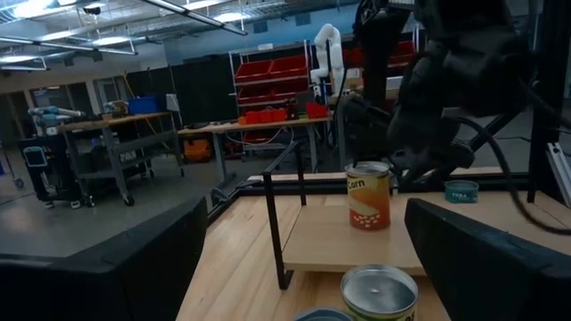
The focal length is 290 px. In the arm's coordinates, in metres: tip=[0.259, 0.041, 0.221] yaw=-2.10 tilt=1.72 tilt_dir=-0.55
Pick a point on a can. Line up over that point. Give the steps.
Can: at (379, 289)
Spot straight below the gripper: below the image
Offset right in the image: about 0.062 m
Offset up in the image: about 0.132 m
Image right, in the arm's axes = (cos(yaw), sin(yaw)) = (cos(-2.10), sin(-2.10)) = (-0.505, -0.863)
Image up, in the arm's axes = (-sin(yaw), cos(yaw)) = (0.863, -0.505)
Move = offset right * image right + offset up * image up = 0.062 * (-0.505, -0.863) + 0.132 * (0.863, -0.505) = (0.083, -0.120) m
Goal = tip + move = (0.259, 0.041) + (0.083, -0.120) = (0.342, -0.079) m
Length of the move = sqrt(0.083^2 + (-0.120)^2) = 0.146 m
Lined up already (within 0.02 m)? 0.146 >= 0.02, so no
